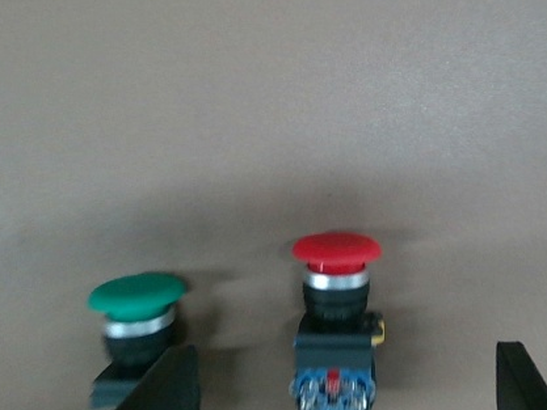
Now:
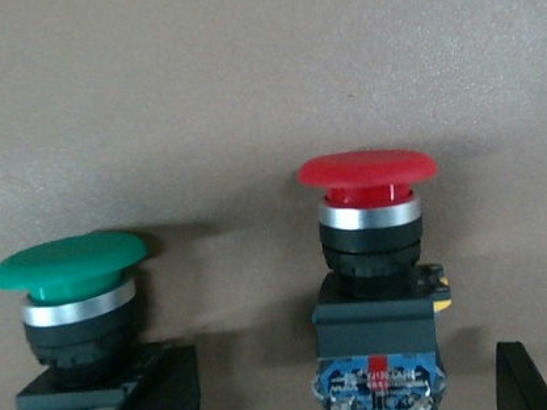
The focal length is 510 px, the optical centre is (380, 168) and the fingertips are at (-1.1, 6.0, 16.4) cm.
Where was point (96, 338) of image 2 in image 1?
[149, 347]
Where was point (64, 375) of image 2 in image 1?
[125, 370]
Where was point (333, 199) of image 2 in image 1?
[313, 268]
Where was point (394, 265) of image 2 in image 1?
[348, 312]
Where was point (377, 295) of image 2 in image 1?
[336, 330]
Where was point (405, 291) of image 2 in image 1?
[355, 328]
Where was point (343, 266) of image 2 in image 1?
[315, 311]
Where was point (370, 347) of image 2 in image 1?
[329, 363]
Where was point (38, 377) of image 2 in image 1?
[106, 369]
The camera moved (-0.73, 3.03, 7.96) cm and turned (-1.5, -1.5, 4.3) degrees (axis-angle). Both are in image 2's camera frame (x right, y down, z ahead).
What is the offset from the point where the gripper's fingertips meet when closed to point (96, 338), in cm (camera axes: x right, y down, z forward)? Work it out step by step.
Match in image 1: (149, 347)
Lens distortion: small
Without the rotation = (149, 347) rotated by (1.5, 1.5, -4.3) degrees = (180, 346)
Shift in x = 180 − 96 = 84 px
Pixels from centre = 180 − 380 = -200 px
Depth = (focal length × move right − pixels from centre × move ahead) / shift = (510 × (-0.73) − (-200) × 7.96) / 84 = (-372.3 − (-1592)) / 84 = 1219.7 / 84 = 14.5 cm
Right of the camera = (x − centre x) × depth / focal length = (96 − 380) × 14.5 / 510 = -8.1 cm
Down from the camera = (y − centre y) × depth / focal length = (338 − 168) × 14.5 / 510 = 4.8 cm
From the fingertips = (right, down, depth) − fingertips = (-8.1, 4.8, 14.5) − (-1.1, 6.0, 16.4) = (-7.0, -1.2, -1.9) cm
Between the fingers? no
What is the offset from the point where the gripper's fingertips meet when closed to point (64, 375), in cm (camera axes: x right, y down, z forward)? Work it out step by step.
Match in image 1: (125, 370)
Lens distortion: small
Without the rotation = (125, 370) rotated by (1.5, 1.5, -4.3) degrees = (159, 370)
Shift in x = 159 − 64 = 95 px
Pixels from centre = 159 − 380 = -221 px
Depth = (focal length × move right − pixels from centre × move ahead) / shift = (510 × (-0.73) − (-221) × 7.96) / 95 = (-372.3 − (-1759.16)) / 95 = 1386.86 / 95 = 14.6 cm
Right of the camera ≈ -9.2 cm
Down from the camera ≈ 6.0 cm
From the fingertips = (right, down, depth) − fingertips = (-9.2, 6.0, 14.6) − (-1.1, 6.0, 16.4) = (-8.1, 0.0, -1.8) cm
Between the fingers? no
